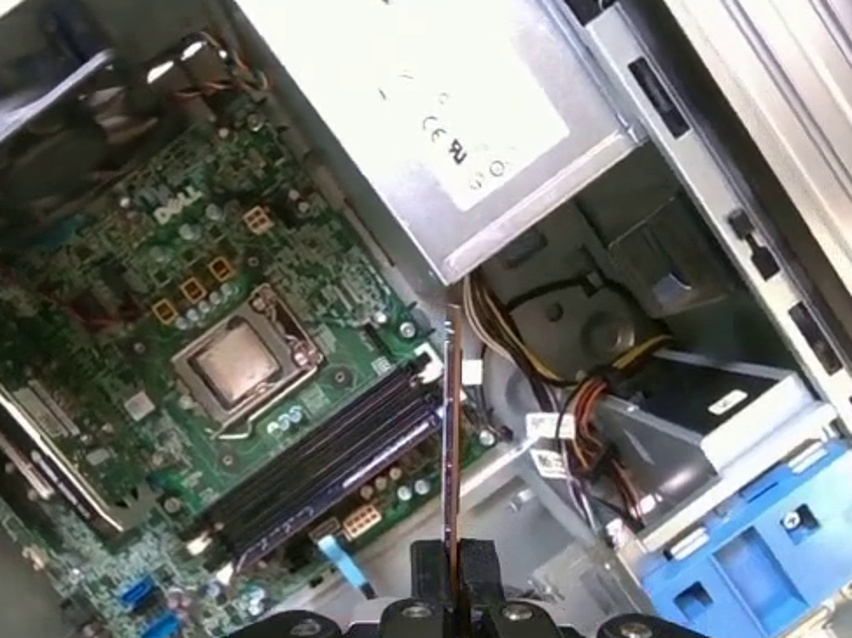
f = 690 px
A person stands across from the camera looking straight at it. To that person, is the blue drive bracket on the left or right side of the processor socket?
left
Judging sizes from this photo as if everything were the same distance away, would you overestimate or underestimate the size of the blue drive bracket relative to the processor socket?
overestimate
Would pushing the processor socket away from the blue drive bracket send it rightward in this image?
no
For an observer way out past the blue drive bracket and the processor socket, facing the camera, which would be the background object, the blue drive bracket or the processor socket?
the blue drive bracket
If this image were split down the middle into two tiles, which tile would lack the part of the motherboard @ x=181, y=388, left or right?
right
